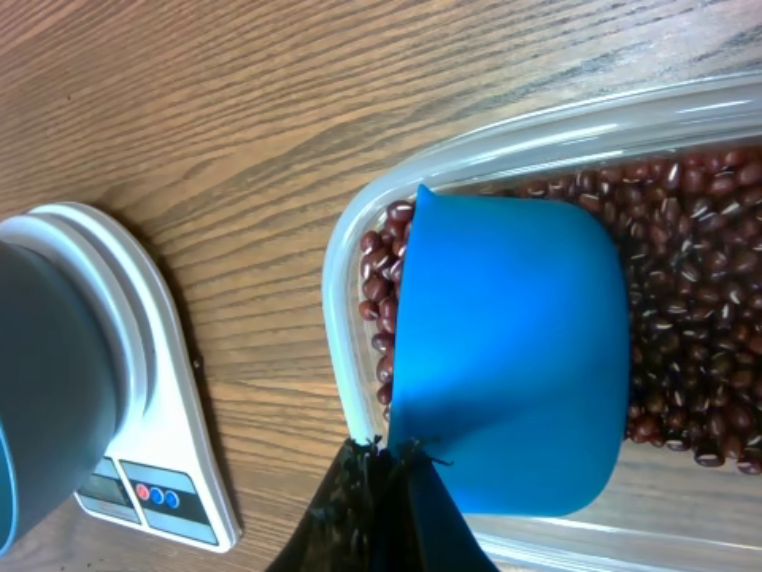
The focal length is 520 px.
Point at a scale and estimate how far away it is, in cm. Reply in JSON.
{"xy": [151, 490], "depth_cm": 32.2}
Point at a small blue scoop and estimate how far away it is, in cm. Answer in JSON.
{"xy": [511, 363], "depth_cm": 10.7}
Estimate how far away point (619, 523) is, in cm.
20.4
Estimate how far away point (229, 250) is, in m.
0.266
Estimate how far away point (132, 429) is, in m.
0.300
